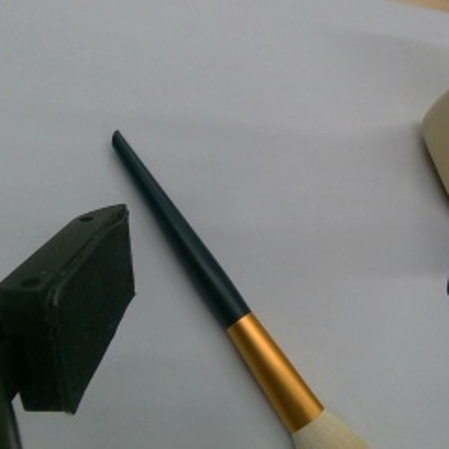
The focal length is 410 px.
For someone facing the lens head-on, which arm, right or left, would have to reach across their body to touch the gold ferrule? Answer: Right.
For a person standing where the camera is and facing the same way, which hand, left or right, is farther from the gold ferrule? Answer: Left.
